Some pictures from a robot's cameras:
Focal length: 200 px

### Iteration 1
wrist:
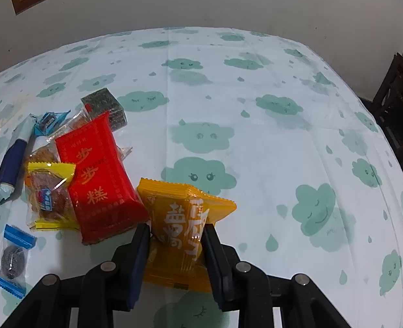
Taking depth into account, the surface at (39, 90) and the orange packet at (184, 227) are 376 mm apart.

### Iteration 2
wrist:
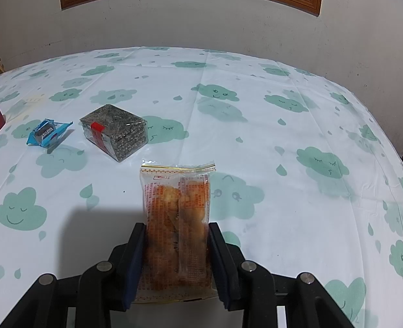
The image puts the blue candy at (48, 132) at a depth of 154 mm.
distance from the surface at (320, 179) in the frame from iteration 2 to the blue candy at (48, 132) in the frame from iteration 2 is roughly 272 mm
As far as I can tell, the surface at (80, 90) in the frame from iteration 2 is 259 mm from the camera.
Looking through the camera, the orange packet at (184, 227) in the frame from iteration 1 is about 101 mm away.
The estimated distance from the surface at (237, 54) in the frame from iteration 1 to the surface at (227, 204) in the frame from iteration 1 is 324 mm.
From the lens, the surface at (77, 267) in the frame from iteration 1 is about 118 mm away.
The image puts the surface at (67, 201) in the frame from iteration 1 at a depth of 130 mm.
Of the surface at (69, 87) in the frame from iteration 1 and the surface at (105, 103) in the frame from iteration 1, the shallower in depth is the surface at (105, 103) in the frame from iteration 1.
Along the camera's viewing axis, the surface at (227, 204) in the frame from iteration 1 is 127 mm out.
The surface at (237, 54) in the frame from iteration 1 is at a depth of 341 mm.
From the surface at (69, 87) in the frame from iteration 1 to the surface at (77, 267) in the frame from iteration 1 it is 281 mm.
